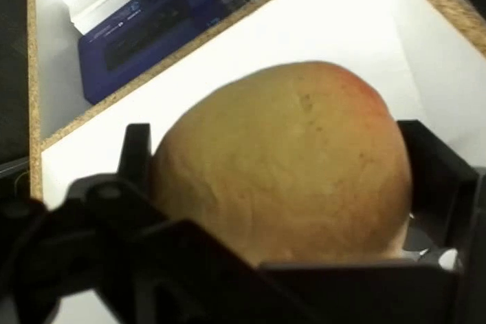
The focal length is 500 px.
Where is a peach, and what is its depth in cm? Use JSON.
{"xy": [283, 173], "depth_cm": 12.7}
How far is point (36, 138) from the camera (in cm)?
42.0
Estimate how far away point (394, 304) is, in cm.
8.4
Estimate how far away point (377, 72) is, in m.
0.423
